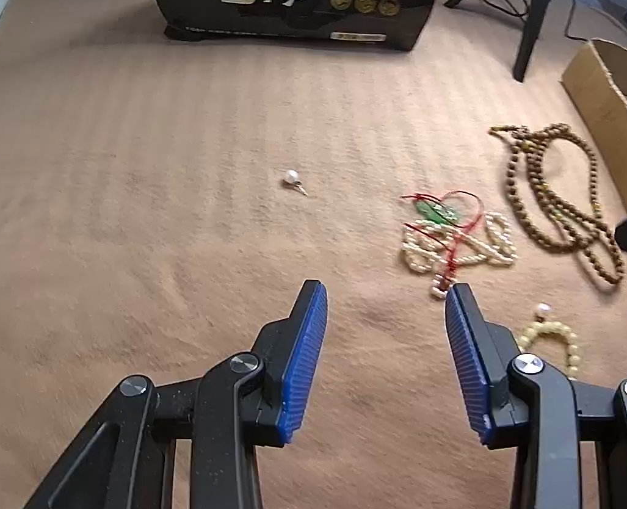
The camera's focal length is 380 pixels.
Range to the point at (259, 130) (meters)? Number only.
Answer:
0.244
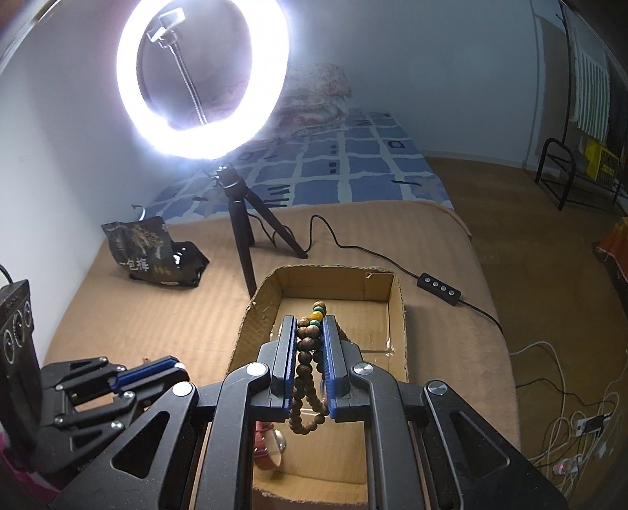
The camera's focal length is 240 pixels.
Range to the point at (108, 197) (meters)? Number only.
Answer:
0.588
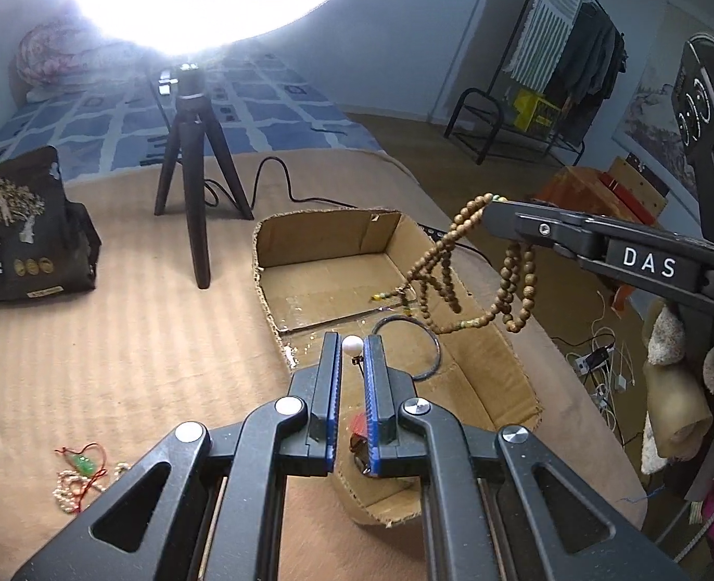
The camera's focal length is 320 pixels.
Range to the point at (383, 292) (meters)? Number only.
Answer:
0.335
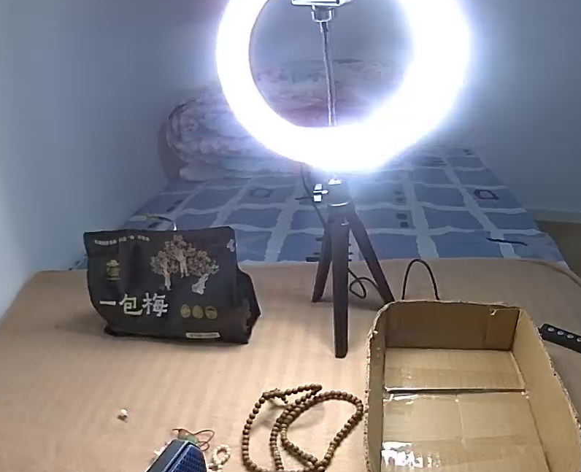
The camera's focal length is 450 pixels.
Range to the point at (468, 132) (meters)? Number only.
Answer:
1.649
